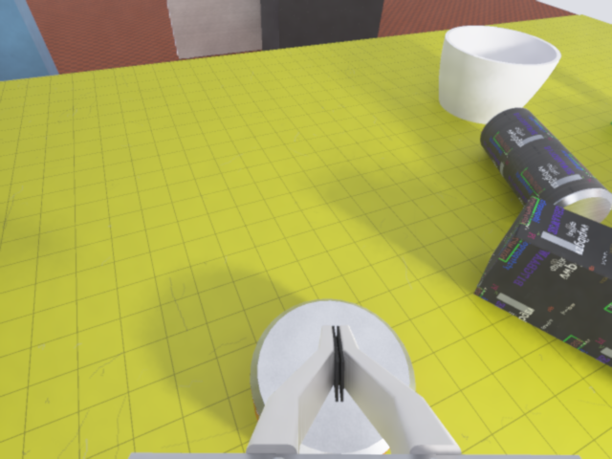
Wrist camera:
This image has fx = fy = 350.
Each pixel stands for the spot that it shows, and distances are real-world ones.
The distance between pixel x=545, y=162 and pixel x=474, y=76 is 5.8 in.
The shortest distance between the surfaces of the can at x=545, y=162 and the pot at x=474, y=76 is 1.7 in.
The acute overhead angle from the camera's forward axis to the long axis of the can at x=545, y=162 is 6 deg.
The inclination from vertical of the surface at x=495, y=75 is 6 deg.
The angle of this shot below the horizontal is 46 deg.
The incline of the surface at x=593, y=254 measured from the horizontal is 0 deg.
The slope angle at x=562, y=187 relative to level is 41 deg.
